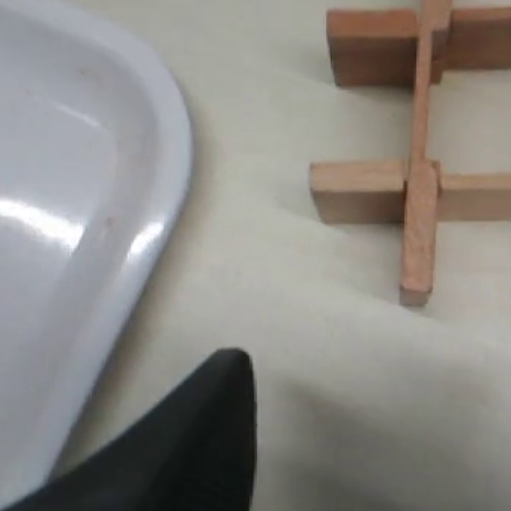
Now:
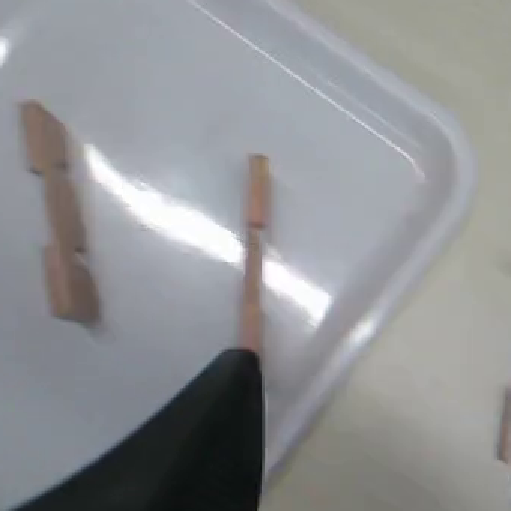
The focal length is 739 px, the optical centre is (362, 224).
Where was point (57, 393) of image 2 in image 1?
out of view
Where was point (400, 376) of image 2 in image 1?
hidden
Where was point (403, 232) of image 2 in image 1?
[103, 243]
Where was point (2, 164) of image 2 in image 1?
out of view
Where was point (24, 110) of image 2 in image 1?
out of view
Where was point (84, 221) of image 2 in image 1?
out of view
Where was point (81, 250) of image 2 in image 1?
out of view
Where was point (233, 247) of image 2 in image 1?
out of view
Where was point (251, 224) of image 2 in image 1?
out of view
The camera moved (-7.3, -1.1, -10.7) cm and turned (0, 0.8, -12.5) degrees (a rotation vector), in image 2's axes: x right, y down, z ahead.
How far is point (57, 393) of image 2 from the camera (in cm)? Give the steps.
Match in image 1: out of view, so can't triangulate
Depth ≈ 25.2 cm
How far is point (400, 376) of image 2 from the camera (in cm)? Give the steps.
Match in image 1: hidden, so can't triangulate
Depth ≈ 25.9 cm
